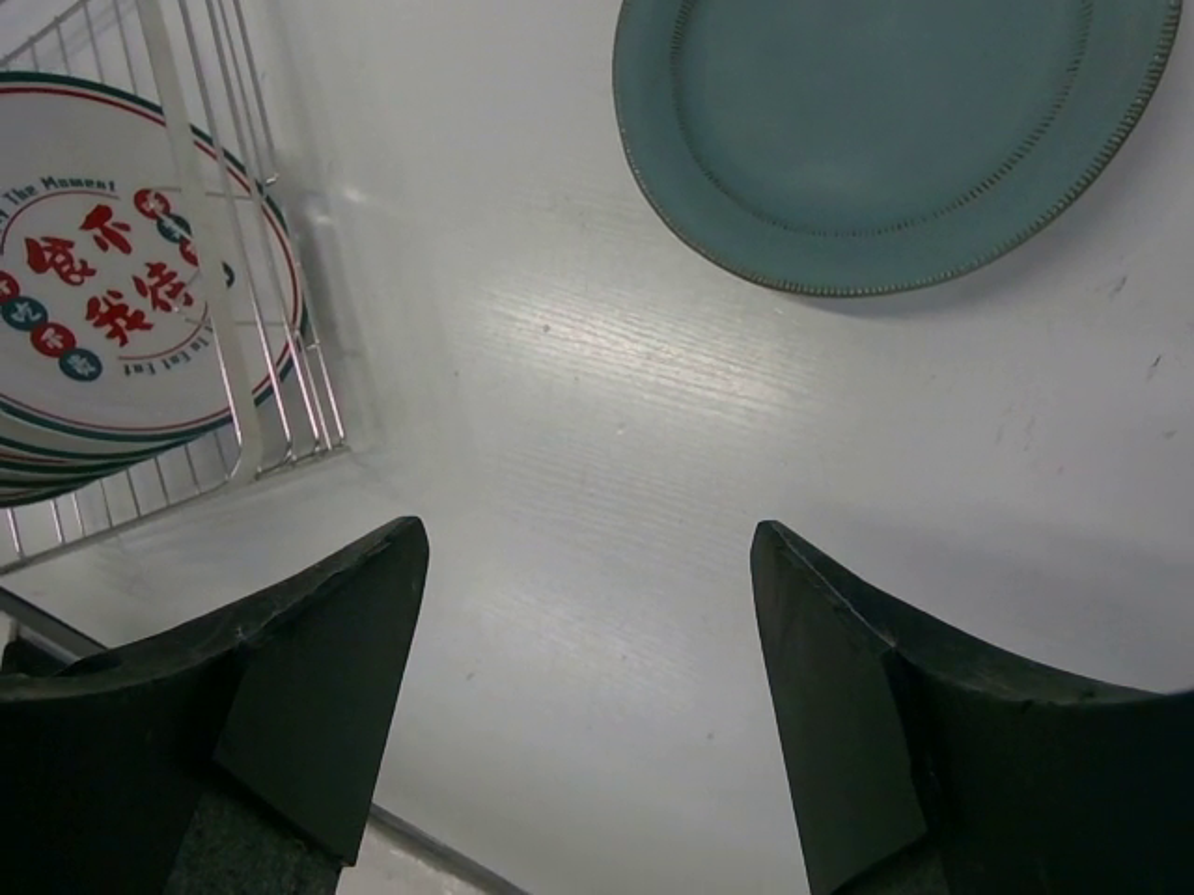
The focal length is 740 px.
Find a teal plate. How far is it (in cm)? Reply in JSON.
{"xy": [834, 148], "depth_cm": 32.7}
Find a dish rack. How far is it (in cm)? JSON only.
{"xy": [131, 55], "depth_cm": 52.3}
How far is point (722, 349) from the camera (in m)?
0.370
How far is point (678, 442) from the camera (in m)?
0.380
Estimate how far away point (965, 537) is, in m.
0.332
